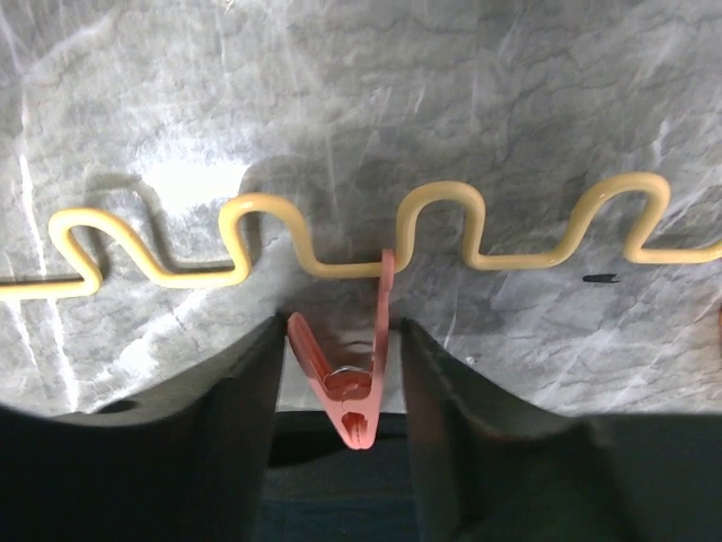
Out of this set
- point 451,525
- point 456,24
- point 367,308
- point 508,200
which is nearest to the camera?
point 451,525

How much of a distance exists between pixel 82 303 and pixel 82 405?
0.177ft

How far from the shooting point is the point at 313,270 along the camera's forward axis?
137 millimetres

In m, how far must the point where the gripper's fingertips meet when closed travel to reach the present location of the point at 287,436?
0.058

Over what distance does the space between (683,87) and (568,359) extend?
9.4cm

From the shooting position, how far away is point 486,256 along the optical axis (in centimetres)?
13.6

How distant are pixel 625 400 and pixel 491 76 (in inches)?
5.44

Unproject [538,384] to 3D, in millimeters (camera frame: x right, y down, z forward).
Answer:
(69, 42, 168)

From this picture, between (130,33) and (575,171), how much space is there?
12.0cm

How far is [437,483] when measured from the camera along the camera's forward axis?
0.261 ft

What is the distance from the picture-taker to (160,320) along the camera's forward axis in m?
0.152

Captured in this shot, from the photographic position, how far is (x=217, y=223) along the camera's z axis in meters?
0.132

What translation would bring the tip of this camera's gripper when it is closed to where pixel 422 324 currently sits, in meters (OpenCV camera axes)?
(0.028, 0.000, 0.003)

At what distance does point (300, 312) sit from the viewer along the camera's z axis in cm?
15.0

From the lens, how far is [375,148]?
0.120 meters

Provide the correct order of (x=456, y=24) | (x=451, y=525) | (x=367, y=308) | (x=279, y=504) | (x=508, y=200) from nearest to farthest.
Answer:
(x=451, y=525) < (x=456, y=24) < (x=508, y=200) < (x=367, y=308) < (x=279, y=504)

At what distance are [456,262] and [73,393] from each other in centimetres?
15.5

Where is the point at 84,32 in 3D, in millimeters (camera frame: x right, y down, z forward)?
(-66, -58, 105)

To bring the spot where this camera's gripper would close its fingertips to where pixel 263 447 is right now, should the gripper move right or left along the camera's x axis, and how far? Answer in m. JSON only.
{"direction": "left", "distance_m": 0.020}

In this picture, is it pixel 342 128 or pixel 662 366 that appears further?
pixel 662 366

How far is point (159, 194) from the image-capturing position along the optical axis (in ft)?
0.416

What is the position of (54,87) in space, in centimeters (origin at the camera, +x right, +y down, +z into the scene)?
(-7.8, -4.7, 11.1)

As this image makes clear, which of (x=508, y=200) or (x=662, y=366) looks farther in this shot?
(x=662, y=366)

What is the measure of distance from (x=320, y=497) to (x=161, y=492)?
150 millimetres

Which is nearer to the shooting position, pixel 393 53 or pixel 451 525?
pixel 451 525

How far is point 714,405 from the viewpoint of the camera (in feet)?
0.573

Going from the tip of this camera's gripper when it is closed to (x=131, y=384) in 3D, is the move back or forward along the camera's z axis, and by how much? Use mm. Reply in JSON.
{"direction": "forward", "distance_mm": 19}
